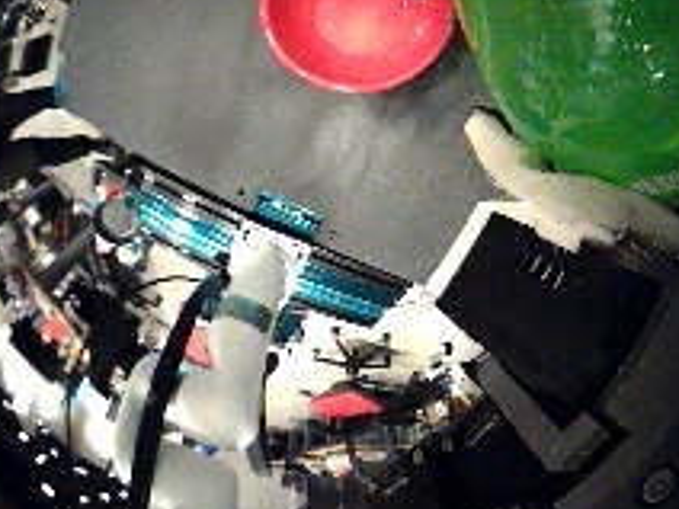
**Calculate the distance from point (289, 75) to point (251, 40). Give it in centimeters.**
The Euclidean distance from point (289, 75) to point (251, 40) measures 6.2 centimetres.

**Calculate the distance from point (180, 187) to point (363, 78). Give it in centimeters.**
The Euclidean distance from point (180, 187) to point (363, 78) measures 38.9 centimetres.

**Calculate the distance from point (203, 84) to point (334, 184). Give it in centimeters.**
The Euclidean distance from point (203, 84) to point (334, 184) measures 20.2 centimetres.

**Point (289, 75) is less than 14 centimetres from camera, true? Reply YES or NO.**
NO

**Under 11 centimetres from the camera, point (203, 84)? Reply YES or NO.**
NO

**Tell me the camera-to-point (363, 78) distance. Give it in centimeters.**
Point (363, 78) has a depth from the camera of 18.1 centimetres.

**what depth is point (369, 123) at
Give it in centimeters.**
The estimated depth of point (369, 123) from the camera is 24.1 centimetres.

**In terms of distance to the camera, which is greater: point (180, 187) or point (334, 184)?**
Between point (180, 187) and point (334, 184), the one lying at greater depth is point (180, 187).

